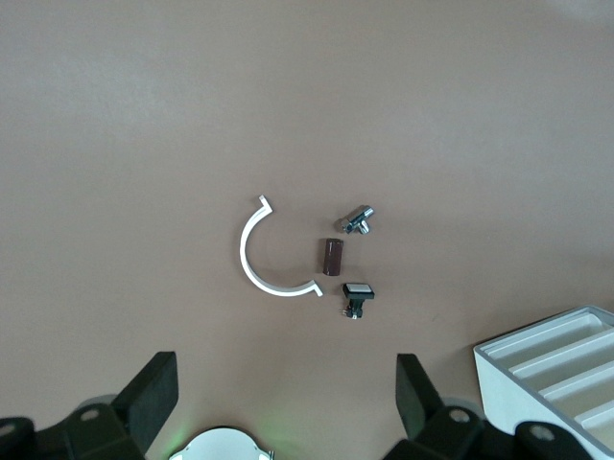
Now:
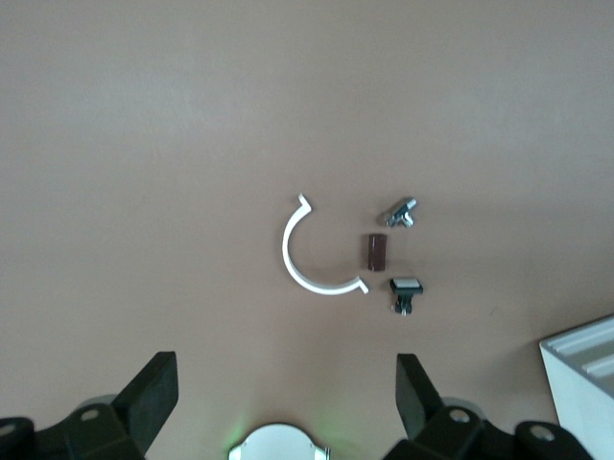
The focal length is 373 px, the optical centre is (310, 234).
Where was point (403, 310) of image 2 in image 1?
[354, 315]
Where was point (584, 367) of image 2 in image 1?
[511, 370]
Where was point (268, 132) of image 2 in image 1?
[233, 130]
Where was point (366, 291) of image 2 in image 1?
[320, 295]
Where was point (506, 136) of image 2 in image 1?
[456, 155]
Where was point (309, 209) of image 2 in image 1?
[269, 210]
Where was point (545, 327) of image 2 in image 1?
[478, 333]
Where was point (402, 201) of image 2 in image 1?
[360, 209]
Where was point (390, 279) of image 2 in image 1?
[344, 284]
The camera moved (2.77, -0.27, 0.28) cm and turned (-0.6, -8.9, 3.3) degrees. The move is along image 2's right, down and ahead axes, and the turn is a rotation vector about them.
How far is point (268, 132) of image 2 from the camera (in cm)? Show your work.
Match in image 1: (233, 130)
Lens distortion: small
With the camera's turn undone = (233, 130) rotated by (0.6, 8.9, -3.3) degrees = (286, 131)
Disparity in x = 286 - 268 = 18 px
Pixels from centre = 286 - 310 = -24 px
Depth = (focal length × move right - pixels from centre × move ahead) / disparity = (373 × 2.77 - (-24) × 0.28) / 18 = (1033.21 - (-6.72)) / 18 = 1039.93 / 18 = 57.8 cm
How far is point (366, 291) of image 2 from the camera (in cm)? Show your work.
Match in image 1: (320, 295)
Lens distortion: small
With the camera's turn undone = (320, 295) rotated by (0.6, 8.9, -3.3) degrees = (382, 290)
Disparity in x = 382 - 366 = 16 px
Pixels from centre = 382 - 310 = 72 px
Depth = (focal length × move right - pixels from centre × move ahead) / disparity = (373 × 2.77 - 72 × 0.28) / 16 = (1033.21 - 20.16) / 16 = 1013.05 / 16 = 63.3 cm
